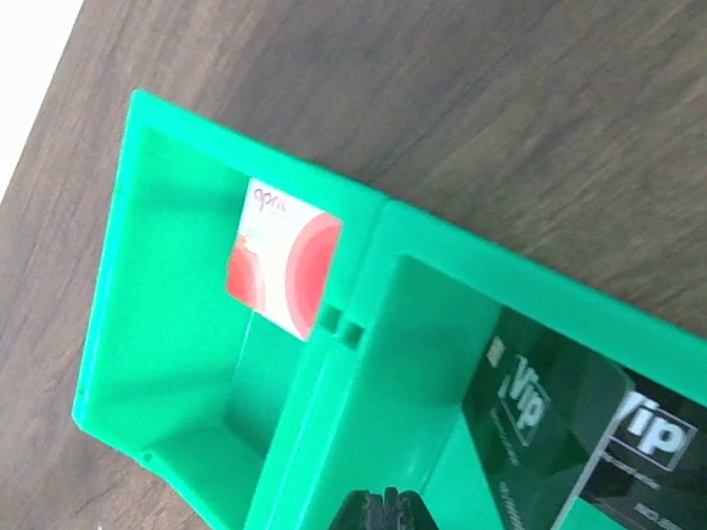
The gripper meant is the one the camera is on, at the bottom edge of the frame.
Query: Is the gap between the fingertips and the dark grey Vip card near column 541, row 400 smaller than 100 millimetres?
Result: Yes.
